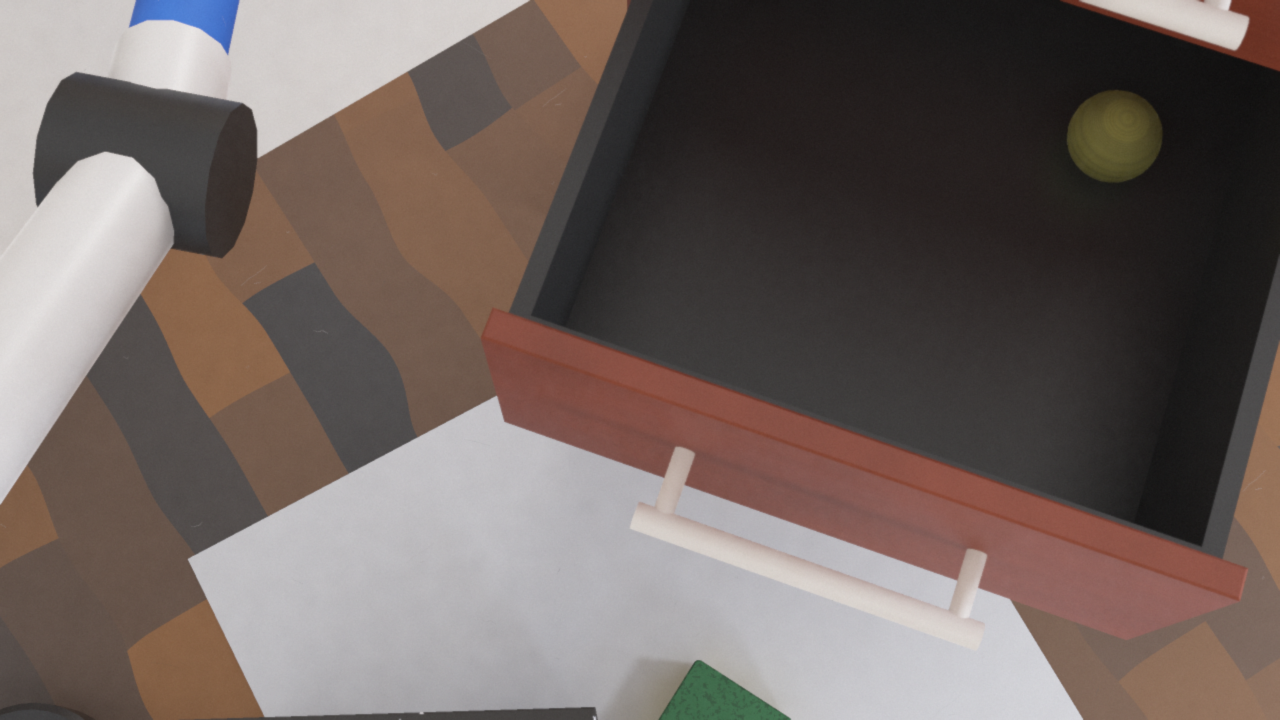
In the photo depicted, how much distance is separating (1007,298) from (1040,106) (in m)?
0.09

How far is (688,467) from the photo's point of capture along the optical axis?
0.64 metres

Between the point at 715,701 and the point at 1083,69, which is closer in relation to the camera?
the point at 1083,69

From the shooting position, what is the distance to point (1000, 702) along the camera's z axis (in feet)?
3.20

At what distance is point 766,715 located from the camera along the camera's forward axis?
3.102ft

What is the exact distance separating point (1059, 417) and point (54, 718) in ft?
1.91

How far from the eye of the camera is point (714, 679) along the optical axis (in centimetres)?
95.0

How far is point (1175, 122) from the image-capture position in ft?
2.45

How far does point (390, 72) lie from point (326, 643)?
92.5cm

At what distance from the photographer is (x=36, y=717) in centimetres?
93.3

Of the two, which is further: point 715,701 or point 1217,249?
point 715,701

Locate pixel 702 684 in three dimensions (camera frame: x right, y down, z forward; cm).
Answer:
(3.6, 18.5, 94.9)

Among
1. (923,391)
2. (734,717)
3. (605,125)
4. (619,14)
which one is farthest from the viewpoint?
(619,14)

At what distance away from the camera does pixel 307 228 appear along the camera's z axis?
1048 millimetres

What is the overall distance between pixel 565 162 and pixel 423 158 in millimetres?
90

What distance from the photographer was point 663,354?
71.6 centimetres

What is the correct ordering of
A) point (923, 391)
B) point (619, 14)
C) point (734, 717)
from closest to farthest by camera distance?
point (923, 391) < point (734, 717) < point (619, 14)

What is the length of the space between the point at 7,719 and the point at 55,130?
0.36 meters

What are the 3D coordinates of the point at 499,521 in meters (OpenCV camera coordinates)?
(-0.084, 0.097, 1.000)

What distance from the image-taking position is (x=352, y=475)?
1006mm

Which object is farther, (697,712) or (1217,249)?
(697,712)

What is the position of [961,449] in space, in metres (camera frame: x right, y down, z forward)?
(0.136, 0.038, 0.707)

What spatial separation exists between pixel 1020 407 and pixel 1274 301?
127 millimetres
